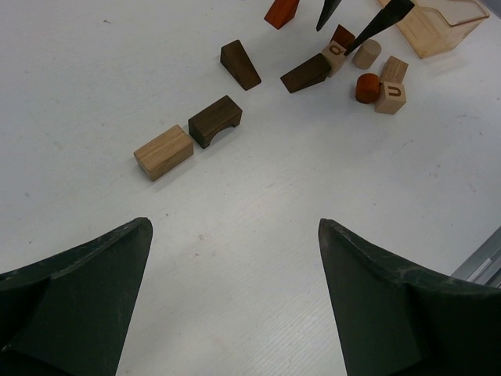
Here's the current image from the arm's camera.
the tan rectangular wooden block near [171, 148] long side	0.061 meters.
farther from lens, the tan wooden cylinder near [369, 50] or the tan rectangular wooden block near [171, 148]	The tan wooden cylinder.
width of the tan rectangular wooden block near [171, 148] in scene	0.037 meters.
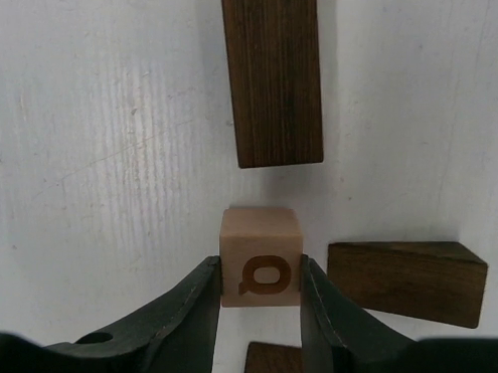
the dark plank near [433, 282] long side	0.064 meters.
farther from lens, the tan lettered cube or the dark plank near [433, 282]	The dark plank.
width of the tan lettered cube in scene	0.028 meters.
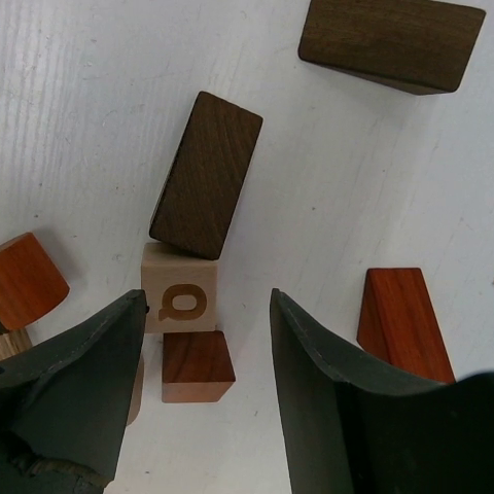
width of the tan block near [178, 282] in scene	0.029 meters.
